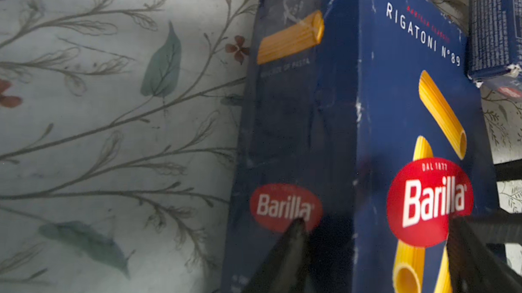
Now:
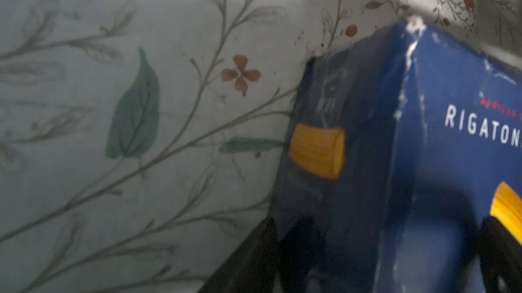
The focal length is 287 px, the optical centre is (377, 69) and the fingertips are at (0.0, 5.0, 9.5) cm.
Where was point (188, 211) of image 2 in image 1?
[195, 143]
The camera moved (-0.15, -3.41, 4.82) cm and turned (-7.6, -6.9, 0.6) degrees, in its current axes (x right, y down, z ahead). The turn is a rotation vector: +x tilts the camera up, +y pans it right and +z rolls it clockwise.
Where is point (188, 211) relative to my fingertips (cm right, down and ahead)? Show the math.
Same point in image 1: (195, 143)
Lens distortion: small
Corrected for the turn = (195, 143) rotated by (7.6, 6.9, -0.6) degrees = (244, 102)
Parallax in y = 102 - 211 = -109 px
Pixels from centre = 102 - 69 = 33 px
Depth = (focal length * move down - pixels from centre * move ahead) / parallax = (287 * (-3.41) - 33 * 4.82) / (-109) = (-978.67 - 159.06) / (-109) = -1137.73 / (-109) = 10.4 cm
Right of the camera ~ -6.8 cm
Down from the camera ~ 4.9 cm
From the fingertips = (right, down, depth) - fingertips = (-6.8, 4.9, 10.4) - (0.0, 5.0, 9.5) = (-6.8, -0.1, 0.9) cm
Is that point where the fingertips would close? no
